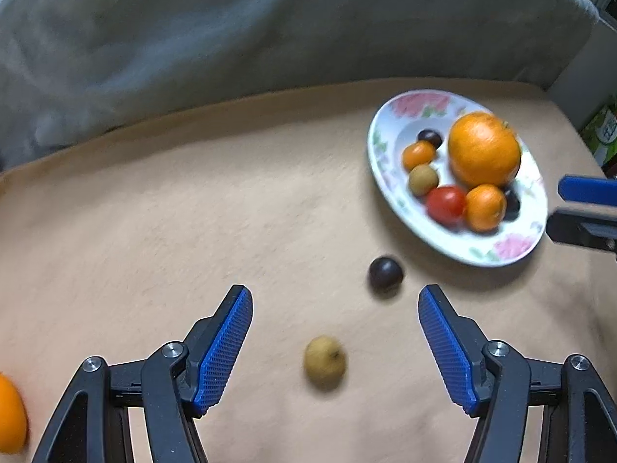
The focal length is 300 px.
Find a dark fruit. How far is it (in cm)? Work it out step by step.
Position in the image: (384, 274)
Edges: (368, 282), (401, 266)
Apparent size = sqrt((401 - 368)^2 + (282 - 266)^2) = 37 px
True size ≈ 2.4 cm
Depth = focal length * true size / apparent size = 300 * 2.4 / 37 = 19.5 cm
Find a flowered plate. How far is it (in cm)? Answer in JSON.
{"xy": [485, 258], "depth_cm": 19.5}
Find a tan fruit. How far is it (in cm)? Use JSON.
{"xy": [324, 363], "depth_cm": 15.5}
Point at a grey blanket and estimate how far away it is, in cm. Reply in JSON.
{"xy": [244, 22], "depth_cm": 17.6}
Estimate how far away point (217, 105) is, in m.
0.239
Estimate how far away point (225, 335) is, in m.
0.085
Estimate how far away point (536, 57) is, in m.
0.310
